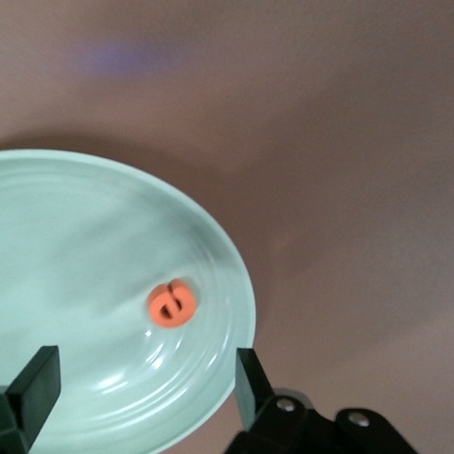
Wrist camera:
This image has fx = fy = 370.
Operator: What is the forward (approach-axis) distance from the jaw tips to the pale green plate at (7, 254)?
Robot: Around 0.6 in.
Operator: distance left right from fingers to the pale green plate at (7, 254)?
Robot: Left by 2.7 in.
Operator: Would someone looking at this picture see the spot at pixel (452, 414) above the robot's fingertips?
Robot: No.
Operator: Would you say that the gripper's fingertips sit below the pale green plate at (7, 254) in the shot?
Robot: Yes.
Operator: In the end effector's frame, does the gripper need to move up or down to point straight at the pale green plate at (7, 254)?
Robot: Up.
